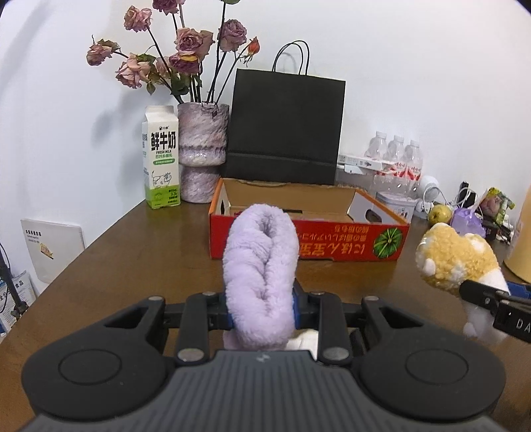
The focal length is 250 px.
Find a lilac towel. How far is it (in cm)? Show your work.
Location: (261, 255)
Edge pixels: (223, 276), (294, 278)
Span in pixels = √((294 − 223)² + (278 − 276)²) = 71 px
True span ≈ 3.3 cm
Distance = focal length × true span / span in pixels = 250 × 3.3 / 71 = 11.6 cm
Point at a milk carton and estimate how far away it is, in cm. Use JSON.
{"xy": [161, 125], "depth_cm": 47.4}
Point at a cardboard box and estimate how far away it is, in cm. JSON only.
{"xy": [340, 224], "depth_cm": 35.3}
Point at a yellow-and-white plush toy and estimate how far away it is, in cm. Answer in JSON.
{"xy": [448, 258], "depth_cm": 16.6}
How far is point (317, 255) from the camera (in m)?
0.373
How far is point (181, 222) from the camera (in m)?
0.477
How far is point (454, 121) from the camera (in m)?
0.602
